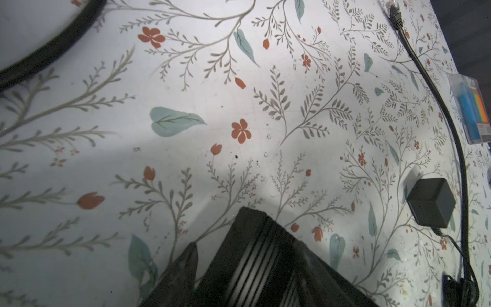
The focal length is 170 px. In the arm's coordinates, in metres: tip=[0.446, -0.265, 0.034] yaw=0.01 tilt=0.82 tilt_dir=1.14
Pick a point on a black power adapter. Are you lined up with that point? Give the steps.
Black power adapter: pixel (430, 201)
Going straight down, the gripper lands at: (244, 253)
Offset right in the picture ~ 0.227 m
Offset up in the picture ~ 0.024 m
Picture right, in the arm's axes = (cos(yaw), sin(yaw)) = (cos(0.01), sin(0.01)) = (1.000, 0.010)
Picture up, in the arm's axes = (-sin(yaw), cos(yaw)) = (-0.010, 1.000)
Move = offset right * picture right + offset up * picture up = 0.227 * (1.000, 0.010) + 0.024 * (-0.010, 1.000) = (0.227, 0.026) m
Goal = tip + move = (0.446, -0.265) + (0.227, 0.026) = (0.673, -0.239) m
Distance to move = sqrt(0.227**2 + 0.026**2) = 0.228 m
Lined up (within 0.02 m)? 0.228 >= 0.02, so no
